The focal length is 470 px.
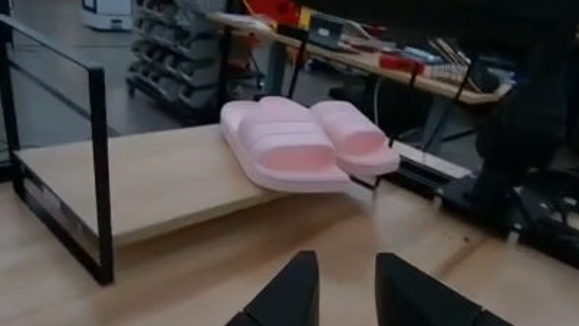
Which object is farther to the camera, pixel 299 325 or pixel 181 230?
pixel 181 230

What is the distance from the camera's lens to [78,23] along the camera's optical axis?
5546mm

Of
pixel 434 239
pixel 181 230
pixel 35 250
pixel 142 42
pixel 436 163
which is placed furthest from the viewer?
pixel 142 42

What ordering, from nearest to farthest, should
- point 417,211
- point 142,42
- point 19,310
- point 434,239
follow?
point 19,310
point 434,239
point 417,211
point 142,42

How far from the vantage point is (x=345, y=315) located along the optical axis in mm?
402

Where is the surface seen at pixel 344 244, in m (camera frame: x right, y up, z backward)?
(0.061, -0.092, -0.514)

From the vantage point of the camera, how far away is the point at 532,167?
58.6 cm

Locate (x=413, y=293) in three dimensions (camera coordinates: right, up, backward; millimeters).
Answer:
(21, -23, -79)

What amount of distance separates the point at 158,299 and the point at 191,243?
0.300 feet

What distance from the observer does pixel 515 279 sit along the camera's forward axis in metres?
0.500

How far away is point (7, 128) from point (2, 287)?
0.188 metres

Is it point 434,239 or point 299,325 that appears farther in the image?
point 434,239

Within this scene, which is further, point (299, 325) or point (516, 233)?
point (516, 233)

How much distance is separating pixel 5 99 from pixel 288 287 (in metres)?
0.484

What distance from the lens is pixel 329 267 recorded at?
469 mm

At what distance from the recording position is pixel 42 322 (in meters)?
0.343

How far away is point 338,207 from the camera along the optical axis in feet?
1.971

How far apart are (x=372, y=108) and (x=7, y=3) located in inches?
153.37

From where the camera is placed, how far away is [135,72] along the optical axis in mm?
3843

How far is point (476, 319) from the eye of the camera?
68 millimetres

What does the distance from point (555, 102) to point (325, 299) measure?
1.199 feet

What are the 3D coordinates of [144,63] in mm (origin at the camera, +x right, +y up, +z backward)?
(-1150, 782, -3797)

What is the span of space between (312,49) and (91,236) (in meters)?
2.177
